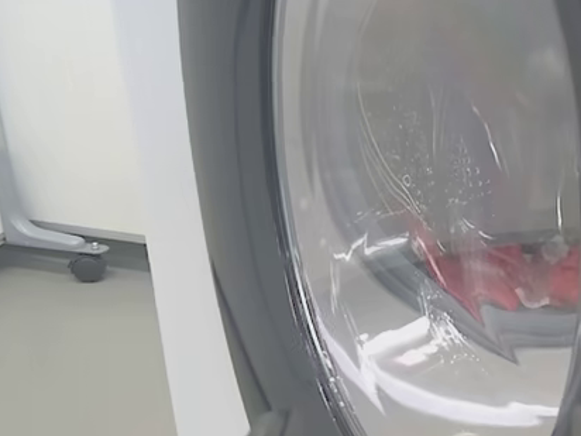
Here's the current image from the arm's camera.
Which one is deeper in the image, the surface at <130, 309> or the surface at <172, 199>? surface at <130, 309>
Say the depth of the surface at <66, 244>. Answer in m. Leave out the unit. 1.35
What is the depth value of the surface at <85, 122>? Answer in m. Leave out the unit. 1.25
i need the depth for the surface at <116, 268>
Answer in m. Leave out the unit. 1.37
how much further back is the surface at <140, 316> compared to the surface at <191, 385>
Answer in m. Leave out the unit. 0.58
